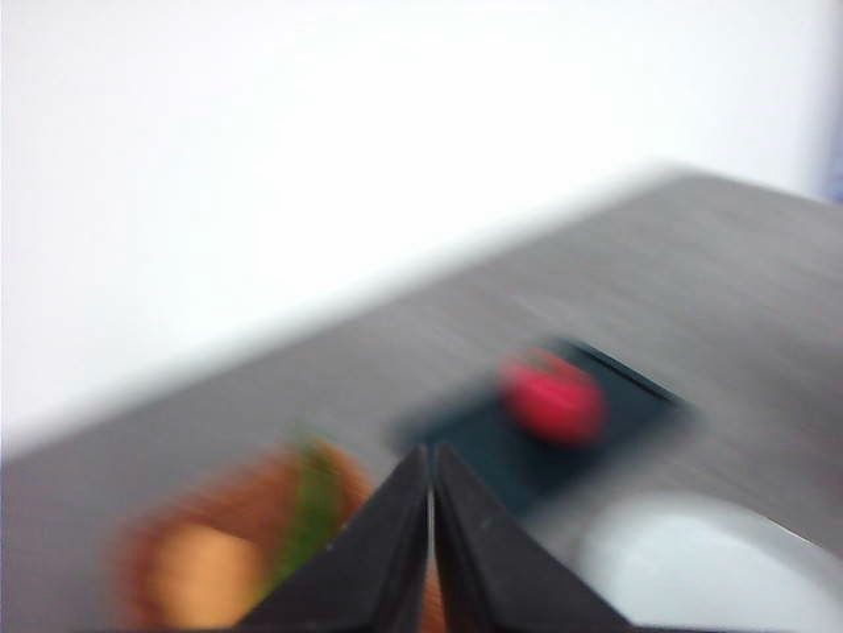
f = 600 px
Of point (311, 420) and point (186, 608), point (186, 608) is higher.
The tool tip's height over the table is 0.335 m.
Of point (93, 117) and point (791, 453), point (791, 453) is lower.
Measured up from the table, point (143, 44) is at 0.358 m.
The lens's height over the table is 0.426 m.
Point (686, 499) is 0.016 m above the table.
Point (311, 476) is 0.054 m above the table.
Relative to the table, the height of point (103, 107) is 0.310 m.
